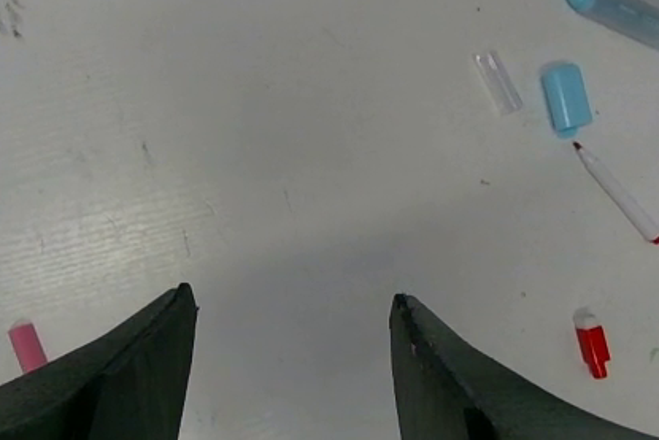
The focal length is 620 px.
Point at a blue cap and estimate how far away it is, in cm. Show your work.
Pixel: (567, 104)
Endpoints: (556, 64), (576, 132)
Span in the image = sqrt((576 - 556)**2 + (132 - 64)**2) = 71 px
Actual span ~ 4.6 cm
Distance = focal length * actual span / span in the image = 620 * 4.6 / 71 = 40.2 cm
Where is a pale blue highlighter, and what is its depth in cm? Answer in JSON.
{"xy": [602, 3], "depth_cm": 40.7}
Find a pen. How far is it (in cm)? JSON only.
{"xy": [621, 196], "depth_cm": 41.2}
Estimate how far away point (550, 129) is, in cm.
40.5
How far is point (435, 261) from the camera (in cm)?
38.8
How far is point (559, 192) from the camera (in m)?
0.405
